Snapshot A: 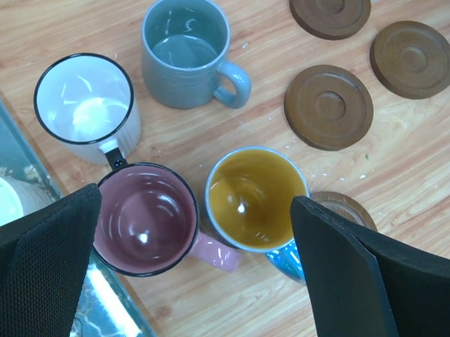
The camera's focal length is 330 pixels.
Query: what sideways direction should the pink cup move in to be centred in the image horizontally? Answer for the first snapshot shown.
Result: right
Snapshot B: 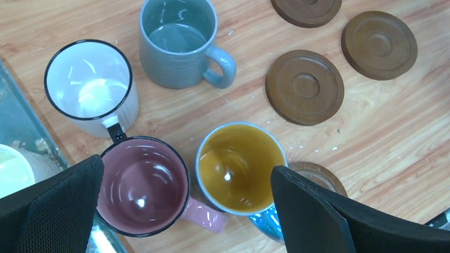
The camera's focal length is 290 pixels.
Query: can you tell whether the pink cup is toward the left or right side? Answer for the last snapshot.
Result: left
